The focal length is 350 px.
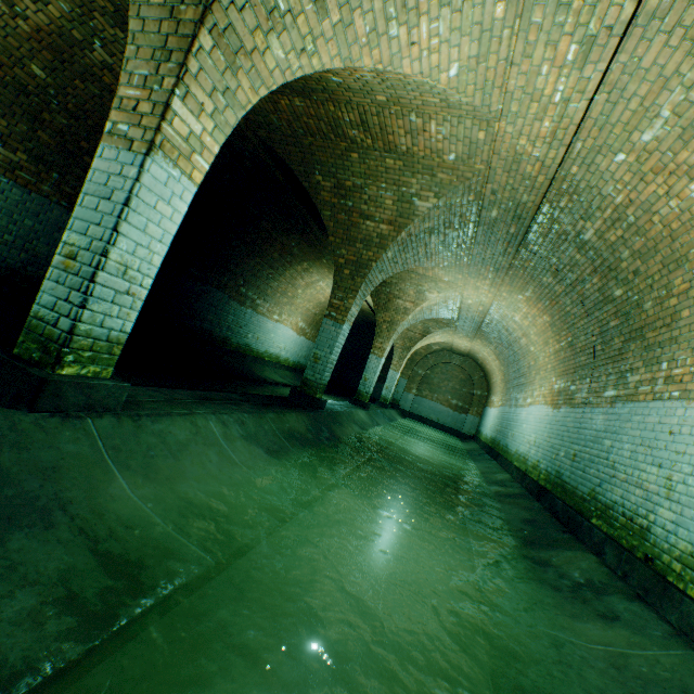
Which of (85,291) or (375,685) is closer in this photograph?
(375,685)

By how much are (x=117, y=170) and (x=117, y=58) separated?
4.71 meters

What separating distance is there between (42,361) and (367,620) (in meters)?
2.68

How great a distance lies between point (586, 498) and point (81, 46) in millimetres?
9717

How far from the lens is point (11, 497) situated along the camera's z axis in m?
1.67

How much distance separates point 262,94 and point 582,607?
16.7 ft

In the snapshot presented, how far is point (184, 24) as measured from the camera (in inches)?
91.2

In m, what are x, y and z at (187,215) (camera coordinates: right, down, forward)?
(-3.91, -3.22, 8.48)

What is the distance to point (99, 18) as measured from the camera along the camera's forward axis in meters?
4.77

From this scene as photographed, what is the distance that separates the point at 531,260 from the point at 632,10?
4563 millimetres

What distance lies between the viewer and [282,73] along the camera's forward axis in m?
2.92

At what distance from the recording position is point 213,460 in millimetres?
3104

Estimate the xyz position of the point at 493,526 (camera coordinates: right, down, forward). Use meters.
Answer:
(2.01, 2.46, 4.76)

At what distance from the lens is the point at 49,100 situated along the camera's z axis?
17.8 ft

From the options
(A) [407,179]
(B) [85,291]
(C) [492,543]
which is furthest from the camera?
(A) [407,179]

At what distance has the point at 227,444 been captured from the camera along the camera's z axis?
3498 millimetres

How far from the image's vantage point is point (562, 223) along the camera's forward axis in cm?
538

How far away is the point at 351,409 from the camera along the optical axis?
9922 millimetres

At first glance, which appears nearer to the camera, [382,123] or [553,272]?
[382,123]

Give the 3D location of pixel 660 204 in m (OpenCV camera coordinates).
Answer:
(3.42, -1.55, 3.78)

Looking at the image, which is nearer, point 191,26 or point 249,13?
point 191,26

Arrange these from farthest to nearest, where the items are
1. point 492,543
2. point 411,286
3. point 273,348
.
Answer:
point 273,348, point 411,286, point 492,543

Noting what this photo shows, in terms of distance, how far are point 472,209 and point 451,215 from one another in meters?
0.36
